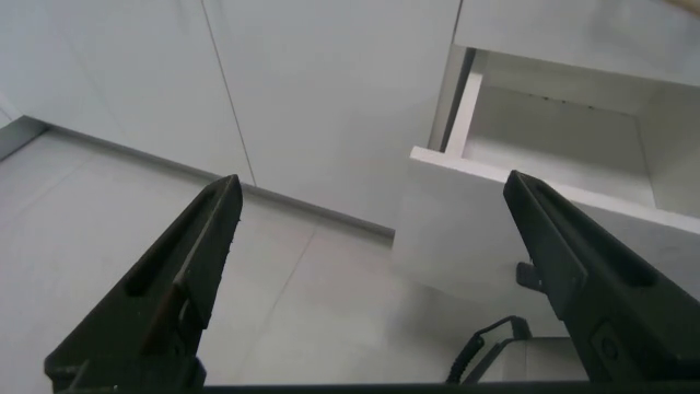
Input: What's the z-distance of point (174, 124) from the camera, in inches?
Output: 30.7 in or so.
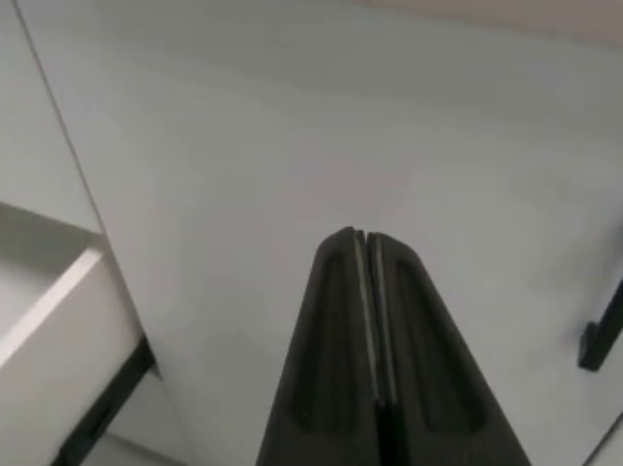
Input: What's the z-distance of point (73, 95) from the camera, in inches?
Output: 13.8 in or so.
